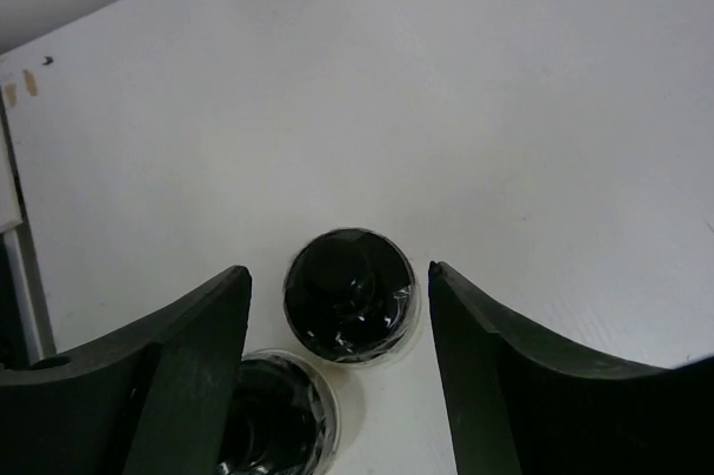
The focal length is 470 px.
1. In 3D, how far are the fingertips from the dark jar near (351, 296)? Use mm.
20
